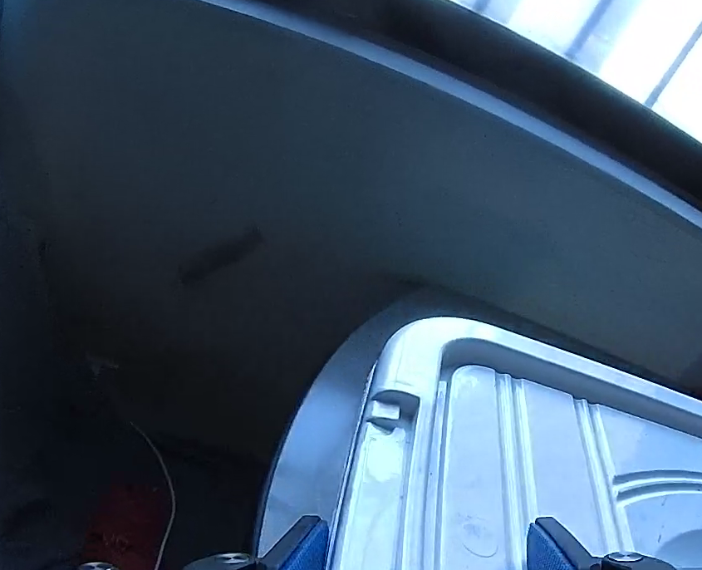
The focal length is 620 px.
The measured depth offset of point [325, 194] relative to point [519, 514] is 58.5 centimeters.
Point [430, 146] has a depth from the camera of 69.9 centimeters.
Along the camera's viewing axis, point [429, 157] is 70.7 centimeters out.
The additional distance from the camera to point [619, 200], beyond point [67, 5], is 9.5 centimeters.
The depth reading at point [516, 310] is 81.3 centimeters.
